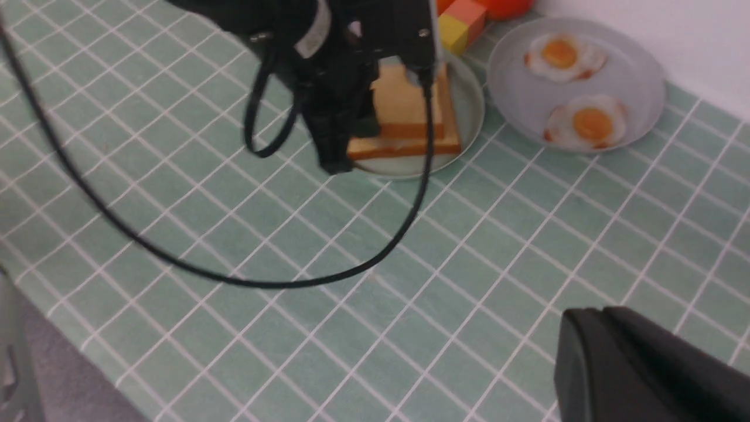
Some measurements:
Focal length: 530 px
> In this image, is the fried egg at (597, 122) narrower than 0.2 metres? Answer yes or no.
Yes.
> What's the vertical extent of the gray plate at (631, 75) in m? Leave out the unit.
0.021
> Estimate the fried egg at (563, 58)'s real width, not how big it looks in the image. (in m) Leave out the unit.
0.080
